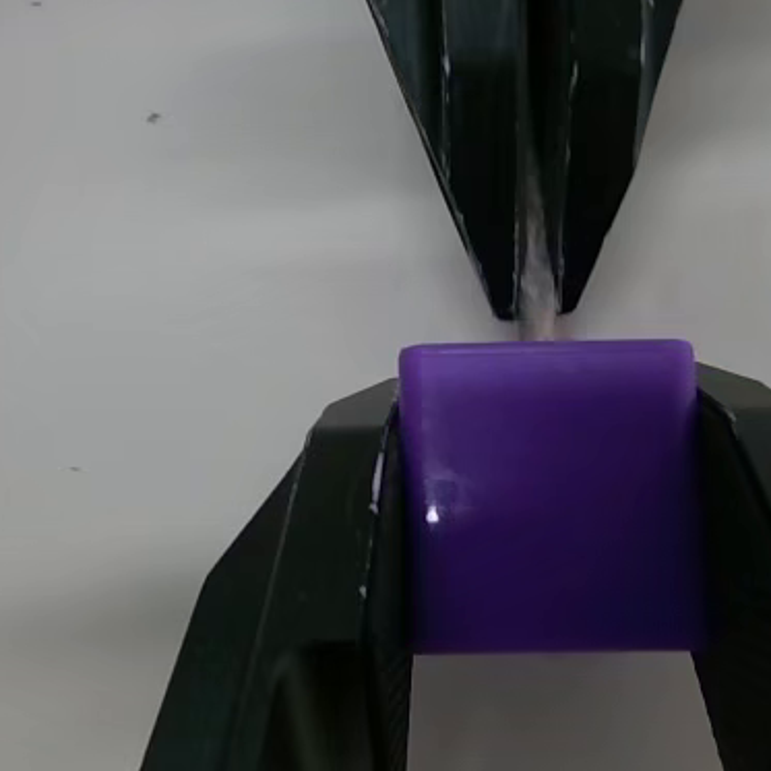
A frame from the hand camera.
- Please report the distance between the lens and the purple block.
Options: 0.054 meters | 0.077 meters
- 0.077 meters
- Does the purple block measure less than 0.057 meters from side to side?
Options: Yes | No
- Yes
